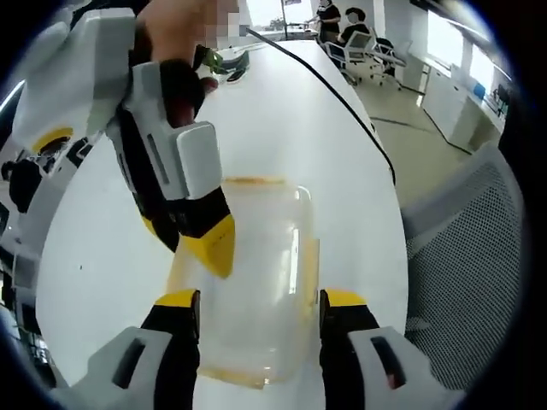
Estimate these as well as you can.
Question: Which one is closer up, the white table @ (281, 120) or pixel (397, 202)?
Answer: pixel (397, 202)

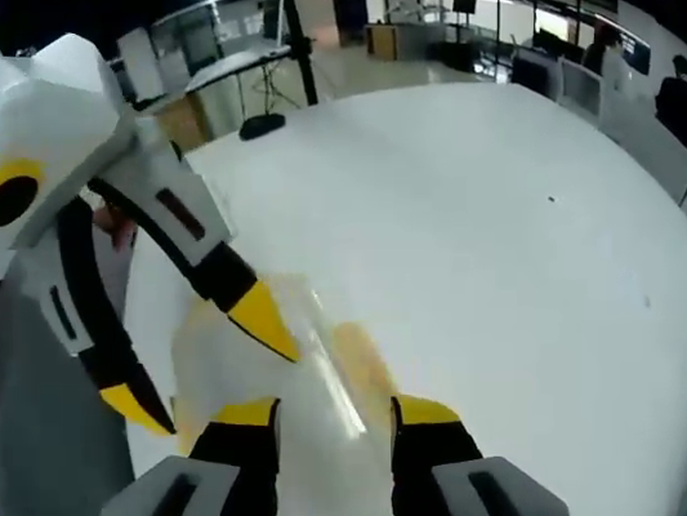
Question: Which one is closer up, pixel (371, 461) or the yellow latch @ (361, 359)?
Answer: pixel (371, 461)

